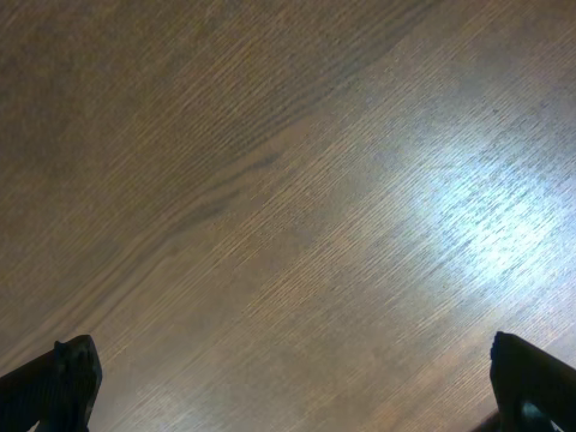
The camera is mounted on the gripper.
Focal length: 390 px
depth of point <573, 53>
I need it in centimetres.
27.9 centimeters
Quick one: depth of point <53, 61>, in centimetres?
24.1 centimeters
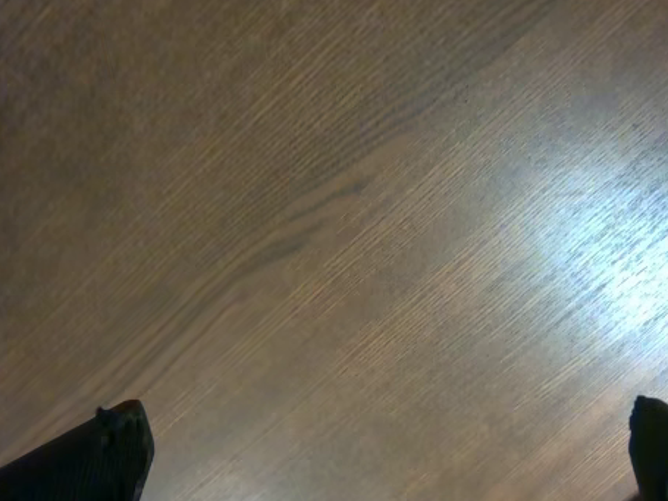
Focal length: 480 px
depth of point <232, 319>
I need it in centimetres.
29.2 centimeters
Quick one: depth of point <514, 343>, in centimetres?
30.1 centimeters
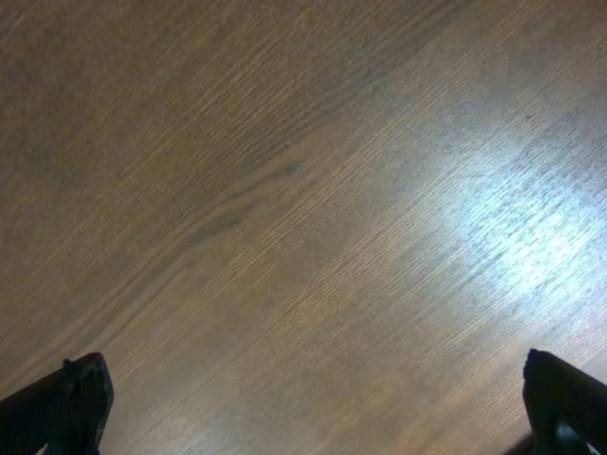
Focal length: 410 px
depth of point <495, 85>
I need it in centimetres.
27.3 centimeters
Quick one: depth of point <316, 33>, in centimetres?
25.4 centimeters
